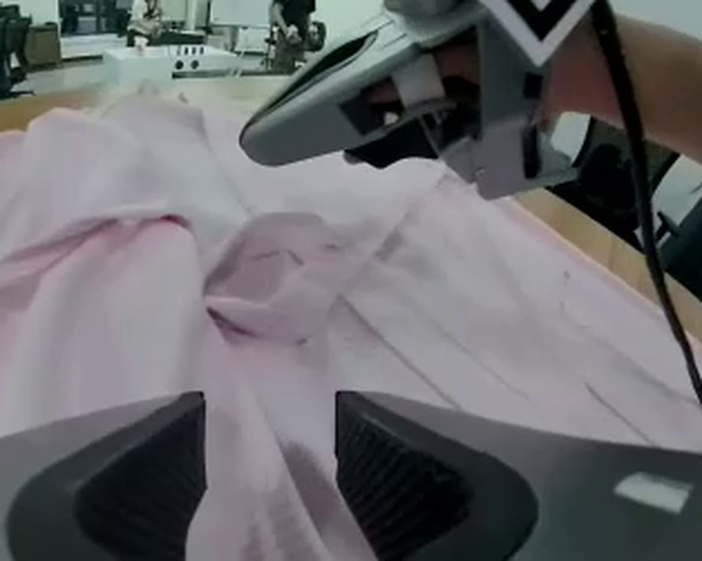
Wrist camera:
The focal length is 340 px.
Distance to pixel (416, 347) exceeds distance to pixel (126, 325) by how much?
2.4 in
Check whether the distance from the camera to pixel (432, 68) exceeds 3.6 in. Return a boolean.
True
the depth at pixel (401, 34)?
5.0 in
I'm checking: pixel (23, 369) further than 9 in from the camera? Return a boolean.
False
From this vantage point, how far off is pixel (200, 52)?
117.7 in
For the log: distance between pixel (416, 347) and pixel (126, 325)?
6.2 in
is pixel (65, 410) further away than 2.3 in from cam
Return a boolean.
True
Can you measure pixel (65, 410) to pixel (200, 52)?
164.4 in
